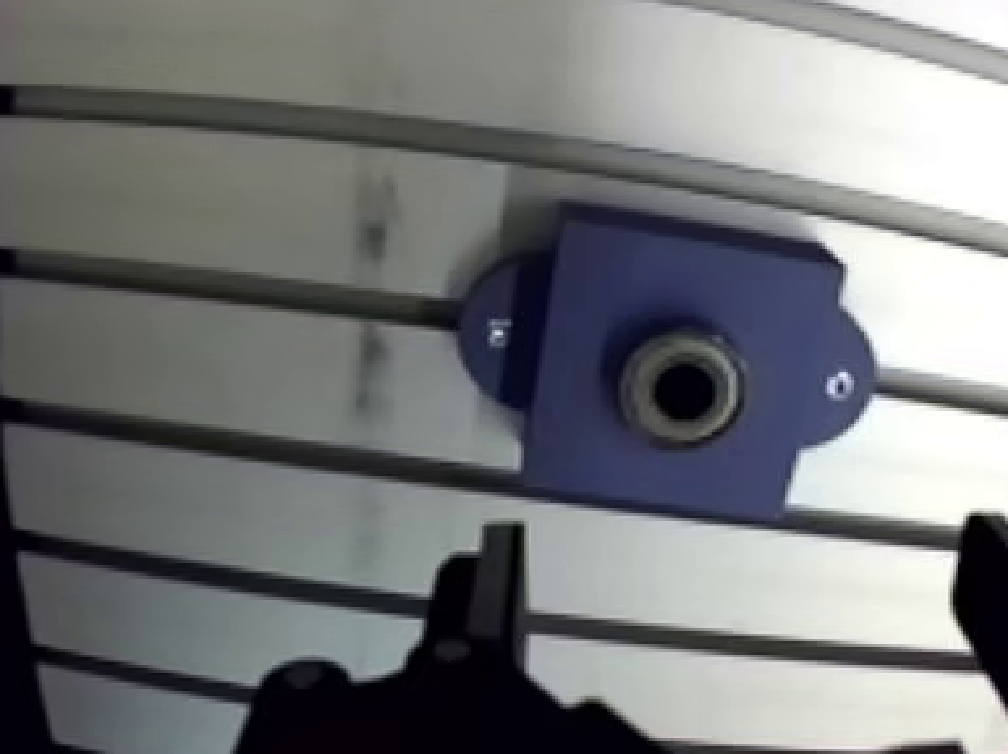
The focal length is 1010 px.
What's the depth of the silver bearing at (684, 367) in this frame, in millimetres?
262 mm, roughly.
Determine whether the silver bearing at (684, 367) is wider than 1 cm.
yes
